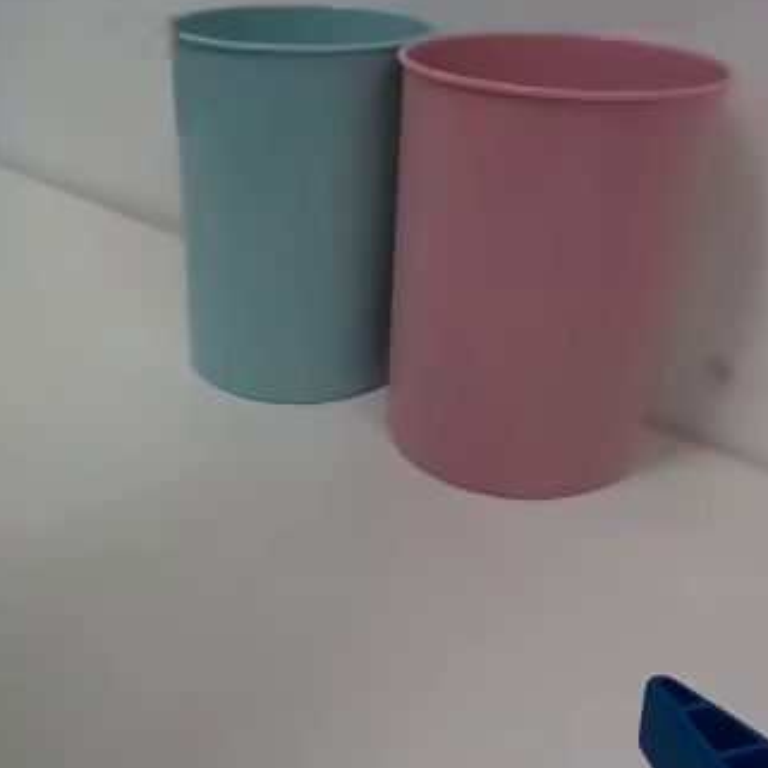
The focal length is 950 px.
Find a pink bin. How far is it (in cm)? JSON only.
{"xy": [539, 221], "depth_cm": 44.5}
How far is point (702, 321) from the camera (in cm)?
55.7
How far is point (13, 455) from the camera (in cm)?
55.6
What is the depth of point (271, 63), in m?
0.499
